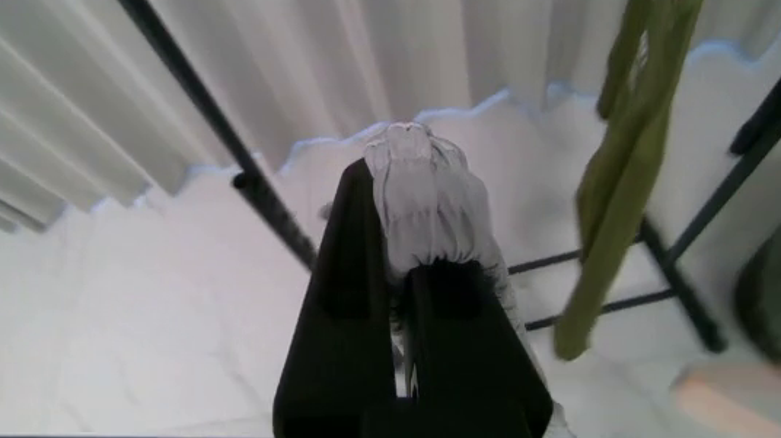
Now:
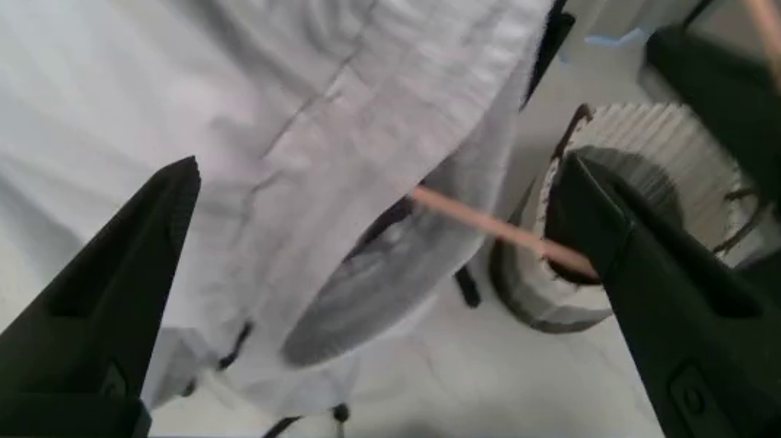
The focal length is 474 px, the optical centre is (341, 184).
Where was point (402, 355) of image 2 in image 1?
[626, 404]
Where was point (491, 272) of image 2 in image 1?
[739, 312]
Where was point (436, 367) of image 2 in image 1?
[671, 422]
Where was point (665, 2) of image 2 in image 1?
out of view
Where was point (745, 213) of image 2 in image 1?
out of view
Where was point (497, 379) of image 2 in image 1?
out of view
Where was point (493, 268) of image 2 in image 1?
[741, 307]
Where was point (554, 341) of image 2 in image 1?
out of view
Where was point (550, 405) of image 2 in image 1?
out of view
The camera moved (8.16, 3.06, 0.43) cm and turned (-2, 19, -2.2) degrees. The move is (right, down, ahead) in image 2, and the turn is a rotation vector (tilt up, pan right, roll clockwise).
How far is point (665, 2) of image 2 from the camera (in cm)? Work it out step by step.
Match in image 1: out of view, so can't triangulate
Depth: about 164.8 cm
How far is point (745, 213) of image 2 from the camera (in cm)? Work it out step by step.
Match in image 1: out of view, so can't triangulate
Depth: about 79.7 cm
